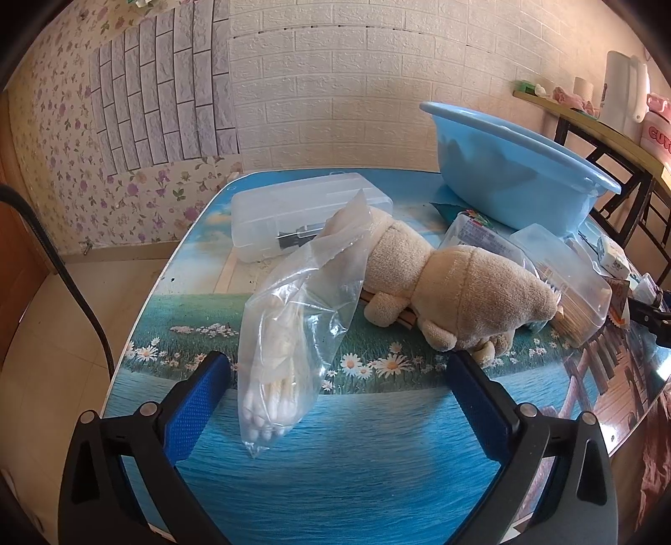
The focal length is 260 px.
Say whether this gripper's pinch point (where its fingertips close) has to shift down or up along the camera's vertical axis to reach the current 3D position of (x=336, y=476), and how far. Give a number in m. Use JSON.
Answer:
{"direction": "down", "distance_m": 0.041}

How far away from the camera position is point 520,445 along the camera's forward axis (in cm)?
4.5

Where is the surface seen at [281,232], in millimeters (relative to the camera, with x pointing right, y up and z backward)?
(-36, 31, -162)

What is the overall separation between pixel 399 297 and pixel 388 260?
0.056 ft

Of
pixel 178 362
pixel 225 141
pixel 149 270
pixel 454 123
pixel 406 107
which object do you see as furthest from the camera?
pixel 149 270

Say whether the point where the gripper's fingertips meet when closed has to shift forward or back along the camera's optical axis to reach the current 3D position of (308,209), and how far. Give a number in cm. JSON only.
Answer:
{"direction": "forward", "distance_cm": 3.0}

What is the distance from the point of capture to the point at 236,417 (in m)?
0.095

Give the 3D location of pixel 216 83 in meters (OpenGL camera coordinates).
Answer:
(-0.361, 0.588, -0.539)

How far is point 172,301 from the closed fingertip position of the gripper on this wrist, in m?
0.110

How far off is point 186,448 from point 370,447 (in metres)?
0.069

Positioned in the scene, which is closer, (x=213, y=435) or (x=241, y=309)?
(x=213, y=435)

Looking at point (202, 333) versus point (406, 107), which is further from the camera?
point (406, 107)

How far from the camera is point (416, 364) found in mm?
115

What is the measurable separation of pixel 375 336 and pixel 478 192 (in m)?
0.176

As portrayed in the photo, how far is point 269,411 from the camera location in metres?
0.078

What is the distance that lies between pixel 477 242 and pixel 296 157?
0.739 meters

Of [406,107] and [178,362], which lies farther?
[406,107]

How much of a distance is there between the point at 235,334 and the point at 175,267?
0.089m

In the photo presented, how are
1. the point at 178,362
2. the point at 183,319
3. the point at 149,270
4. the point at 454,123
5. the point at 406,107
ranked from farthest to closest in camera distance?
the point at 149,270
the point at 406,107
the point at 454,123
the point at 183,319
the point at 178,362

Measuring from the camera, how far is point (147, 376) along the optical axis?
10.4cm

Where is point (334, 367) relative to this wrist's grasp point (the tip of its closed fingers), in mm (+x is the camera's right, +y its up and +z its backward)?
(-1, -6, 15)

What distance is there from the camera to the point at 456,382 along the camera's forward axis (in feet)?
0.311

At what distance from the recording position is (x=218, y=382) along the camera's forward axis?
9.5cm

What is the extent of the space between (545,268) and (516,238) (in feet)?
0.099

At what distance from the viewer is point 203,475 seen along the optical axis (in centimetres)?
7.3

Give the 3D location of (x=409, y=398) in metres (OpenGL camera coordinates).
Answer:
(0.032, -0.052, -0.102)

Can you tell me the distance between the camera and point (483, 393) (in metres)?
0.072
